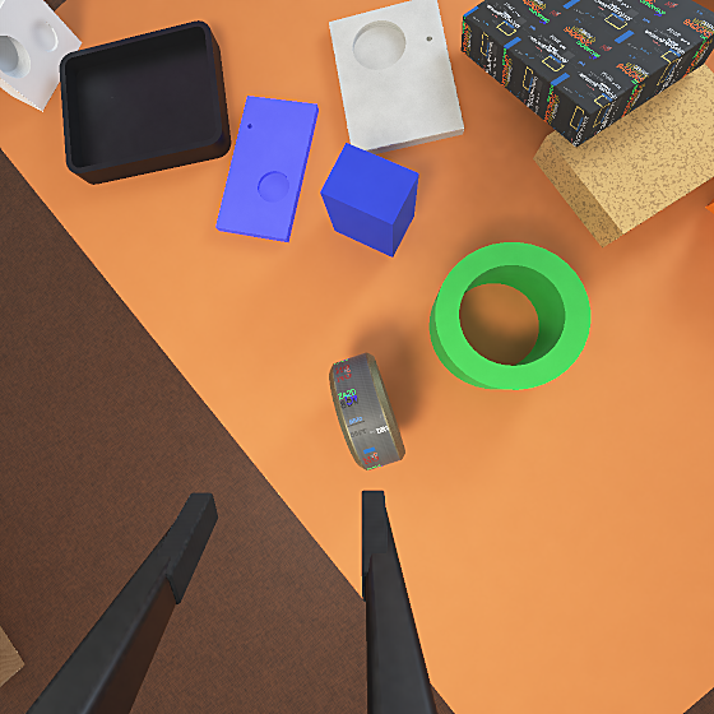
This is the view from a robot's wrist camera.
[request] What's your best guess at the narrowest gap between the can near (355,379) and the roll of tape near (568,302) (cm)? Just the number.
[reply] 5
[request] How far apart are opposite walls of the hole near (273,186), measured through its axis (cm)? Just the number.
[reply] 3
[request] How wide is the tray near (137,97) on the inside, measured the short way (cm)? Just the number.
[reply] 12
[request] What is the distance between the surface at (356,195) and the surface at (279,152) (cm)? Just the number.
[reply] 13
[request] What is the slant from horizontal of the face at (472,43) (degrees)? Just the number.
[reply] 90
